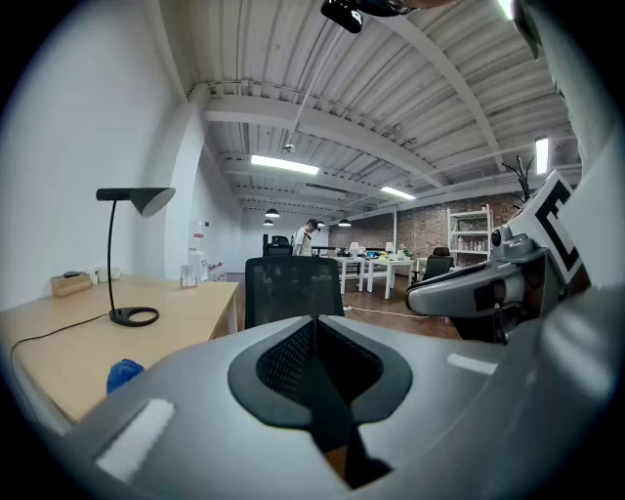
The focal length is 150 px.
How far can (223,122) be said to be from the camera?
171.0cm

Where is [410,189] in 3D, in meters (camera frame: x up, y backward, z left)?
(1.782, -3.892, -2.978)

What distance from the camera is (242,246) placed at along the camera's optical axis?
14.927 ft

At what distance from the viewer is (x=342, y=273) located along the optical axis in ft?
10.090

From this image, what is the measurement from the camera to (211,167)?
2.339 m

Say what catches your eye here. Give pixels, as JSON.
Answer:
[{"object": "cloth", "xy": [125, 374]}]

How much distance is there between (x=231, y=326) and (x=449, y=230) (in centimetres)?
449.0

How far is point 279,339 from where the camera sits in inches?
2.90

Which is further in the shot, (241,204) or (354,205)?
(354,205)

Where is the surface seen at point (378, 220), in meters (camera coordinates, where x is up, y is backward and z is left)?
(1.028, -5.194, -2.410)

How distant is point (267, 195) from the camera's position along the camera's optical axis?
4550 millimetres

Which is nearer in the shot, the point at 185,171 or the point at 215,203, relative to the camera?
the point at 185,171

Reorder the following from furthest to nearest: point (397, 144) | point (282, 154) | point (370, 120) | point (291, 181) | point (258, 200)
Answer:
point (258, 200) > point (291, 181) > point (282, 154) > point (397, 144) > point (370, 120)

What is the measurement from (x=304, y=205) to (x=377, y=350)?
17.175ft

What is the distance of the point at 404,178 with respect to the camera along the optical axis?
338.4 centimetres

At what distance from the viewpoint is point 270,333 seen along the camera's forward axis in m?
0.079

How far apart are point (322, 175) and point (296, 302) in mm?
3745

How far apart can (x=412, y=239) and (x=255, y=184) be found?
5.320m
